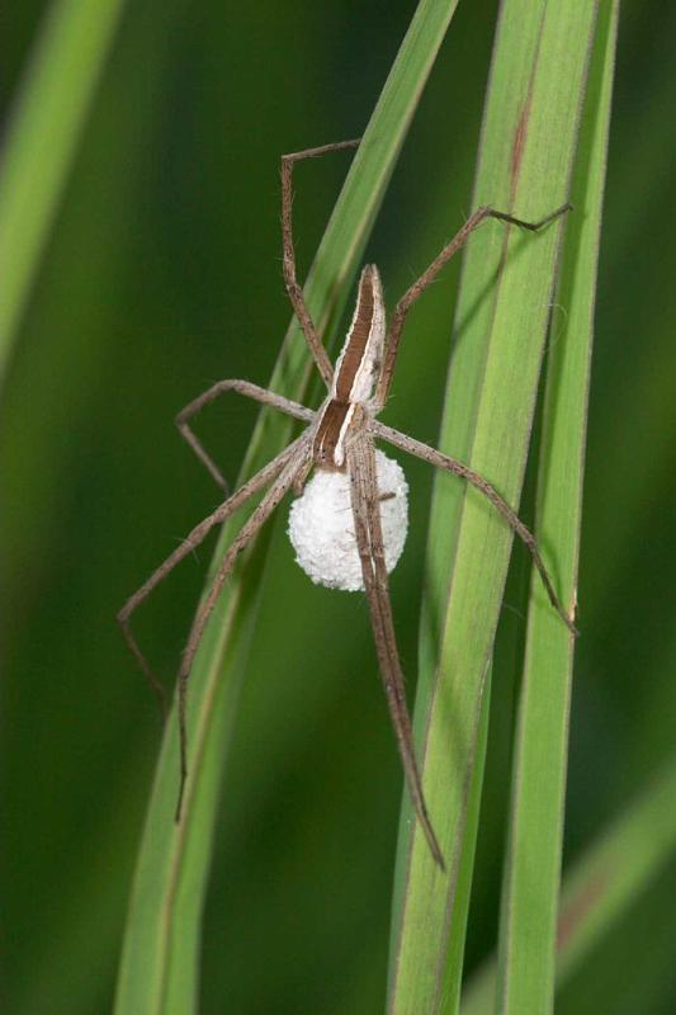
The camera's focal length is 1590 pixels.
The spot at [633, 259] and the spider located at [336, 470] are 4 centimeters apart.
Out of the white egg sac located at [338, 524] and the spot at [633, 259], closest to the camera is the white egg sac located at [338, 524].
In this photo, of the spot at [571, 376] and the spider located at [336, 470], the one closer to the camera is the spot at [571, 376].
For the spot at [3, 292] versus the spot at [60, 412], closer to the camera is the spot at [3, 292].
